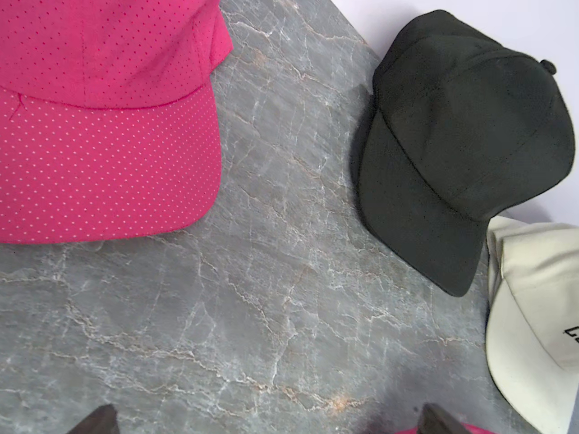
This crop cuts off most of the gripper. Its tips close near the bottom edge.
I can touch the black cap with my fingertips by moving 18.4 cm to the right, 4.5 cm up and 21.3 cm forward.
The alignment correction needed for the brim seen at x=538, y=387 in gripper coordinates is 31.2 cm to the right and 19.6 cm down.
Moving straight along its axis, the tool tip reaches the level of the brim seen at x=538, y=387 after 17.6 cm.
